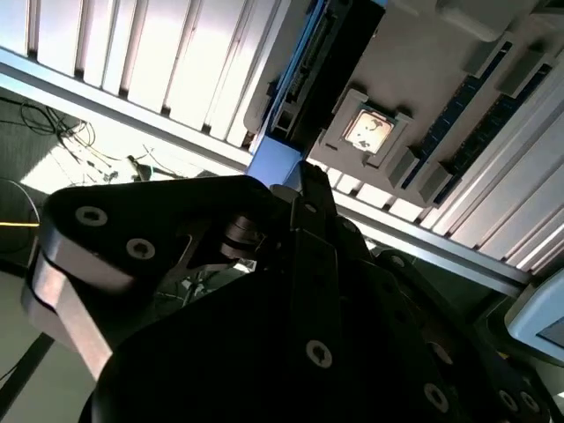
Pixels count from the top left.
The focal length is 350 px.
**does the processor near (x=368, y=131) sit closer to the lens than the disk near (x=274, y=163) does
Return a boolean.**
false

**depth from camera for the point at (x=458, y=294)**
~1.547 m

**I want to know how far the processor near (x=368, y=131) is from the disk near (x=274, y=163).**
~0.161 m

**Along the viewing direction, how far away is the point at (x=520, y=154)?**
~0.329 m

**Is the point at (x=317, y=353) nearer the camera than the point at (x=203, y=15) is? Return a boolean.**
true

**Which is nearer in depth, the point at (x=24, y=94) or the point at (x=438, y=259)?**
the point at (x=24, y=94)

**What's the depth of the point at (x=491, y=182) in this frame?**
~0.346 m

